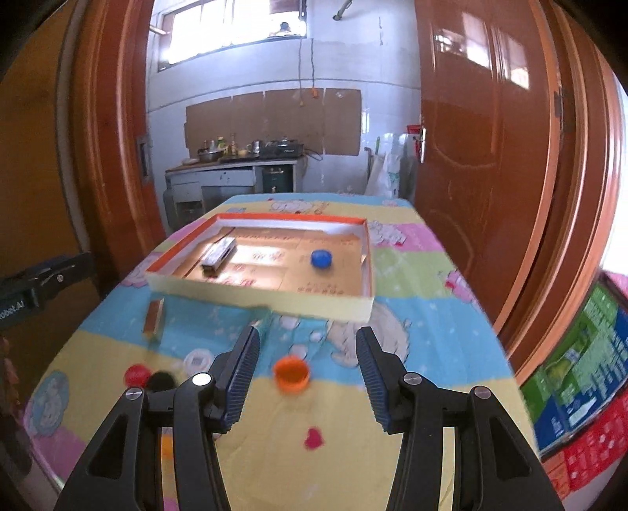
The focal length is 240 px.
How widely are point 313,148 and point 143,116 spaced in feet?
6.528

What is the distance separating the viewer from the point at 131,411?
0.168 ft

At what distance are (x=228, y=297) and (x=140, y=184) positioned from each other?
0.306 metres

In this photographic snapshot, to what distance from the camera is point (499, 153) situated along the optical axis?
17.32 inches

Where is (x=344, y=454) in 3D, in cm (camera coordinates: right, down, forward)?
(2.4, 13.2, 13.4)

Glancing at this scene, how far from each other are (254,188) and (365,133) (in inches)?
45.19

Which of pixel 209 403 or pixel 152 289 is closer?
pixel 209 403

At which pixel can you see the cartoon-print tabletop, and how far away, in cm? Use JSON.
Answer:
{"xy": [412, 275], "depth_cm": 32.9}

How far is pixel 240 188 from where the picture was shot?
77.64 inches

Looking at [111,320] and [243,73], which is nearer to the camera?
[111,320]

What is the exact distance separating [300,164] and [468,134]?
4.811 ft

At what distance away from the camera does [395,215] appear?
550mm

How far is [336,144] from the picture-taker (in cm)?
204.0

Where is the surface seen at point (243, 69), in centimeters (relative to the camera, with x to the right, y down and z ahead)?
(-64.9, -193.9, 169.5)

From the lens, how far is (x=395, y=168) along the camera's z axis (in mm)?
1492

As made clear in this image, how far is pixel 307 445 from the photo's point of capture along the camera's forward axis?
0.141 meters

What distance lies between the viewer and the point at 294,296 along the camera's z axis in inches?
9.78

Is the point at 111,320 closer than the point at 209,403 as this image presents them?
No

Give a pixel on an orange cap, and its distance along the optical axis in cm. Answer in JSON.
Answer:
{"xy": [291, 374], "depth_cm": 19.1}
